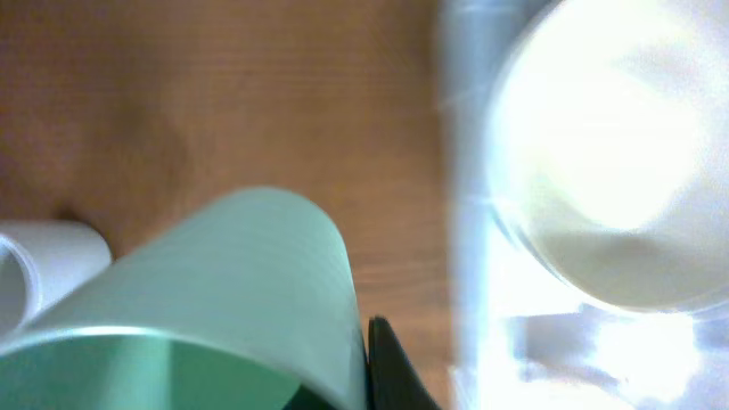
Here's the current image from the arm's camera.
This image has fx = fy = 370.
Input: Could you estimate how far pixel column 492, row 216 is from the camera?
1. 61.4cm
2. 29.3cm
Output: 2.
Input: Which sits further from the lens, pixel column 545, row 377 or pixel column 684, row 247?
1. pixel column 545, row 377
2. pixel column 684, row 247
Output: 1.
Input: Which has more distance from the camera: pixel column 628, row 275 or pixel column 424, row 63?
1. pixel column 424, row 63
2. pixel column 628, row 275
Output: 1.
